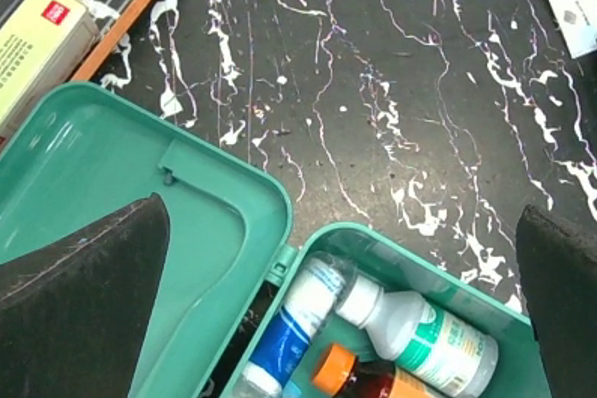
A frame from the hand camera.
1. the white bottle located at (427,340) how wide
~4 cm.
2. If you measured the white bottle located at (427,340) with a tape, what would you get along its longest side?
~10 cm.
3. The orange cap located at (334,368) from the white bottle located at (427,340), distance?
~6 cm.
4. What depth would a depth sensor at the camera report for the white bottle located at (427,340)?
~35 cm.
